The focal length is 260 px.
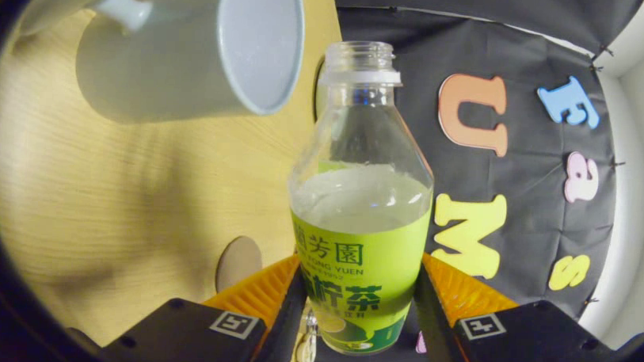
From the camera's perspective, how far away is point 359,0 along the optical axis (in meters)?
0.689

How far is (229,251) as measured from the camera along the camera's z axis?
28.2 centimetres

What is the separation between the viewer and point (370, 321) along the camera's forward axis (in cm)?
11.4

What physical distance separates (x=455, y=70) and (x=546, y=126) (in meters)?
0.437

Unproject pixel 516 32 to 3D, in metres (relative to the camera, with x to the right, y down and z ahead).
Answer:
(0.794, -0.701, 0.645)

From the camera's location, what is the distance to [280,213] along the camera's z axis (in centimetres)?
44.3

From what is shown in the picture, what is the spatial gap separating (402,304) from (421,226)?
5.8 centimetres

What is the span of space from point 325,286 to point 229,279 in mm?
225

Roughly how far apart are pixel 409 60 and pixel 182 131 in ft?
2.483

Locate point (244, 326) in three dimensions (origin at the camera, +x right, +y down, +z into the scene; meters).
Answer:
(-0.030, 0.061, 0.074)

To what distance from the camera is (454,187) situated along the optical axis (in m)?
0.686

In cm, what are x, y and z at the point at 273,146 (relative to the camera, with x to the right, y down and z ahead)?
(-7.6, -5.9, 39.1)

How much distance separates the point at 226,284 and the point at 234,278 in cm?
2.1

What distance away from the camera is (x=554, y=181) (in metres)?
0.634

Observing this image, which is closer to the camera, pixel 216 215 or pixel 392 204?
pixel 392 204

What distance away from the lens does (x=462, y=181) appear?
2.243ft

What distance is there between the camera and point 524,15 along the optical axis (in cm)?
53.9

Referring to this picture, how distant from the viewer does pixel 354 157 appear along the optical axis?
9.3 centimetres

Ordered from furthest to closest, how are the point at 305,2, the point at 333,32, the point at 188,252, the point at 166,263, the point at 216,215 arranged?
1. the point at 333,32
2. the point at 305,2
3. the point at 216,215
4. the point at 188,252
5. the point at 166,263

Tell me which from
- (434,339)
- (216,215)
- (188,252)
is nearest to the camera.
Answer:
(434,339)

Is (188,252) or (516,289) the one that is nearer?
(188,252)

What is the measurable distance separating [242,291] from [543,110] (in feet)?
3.504

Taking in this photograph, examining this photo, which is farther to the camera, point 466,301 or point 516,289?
point 516,289
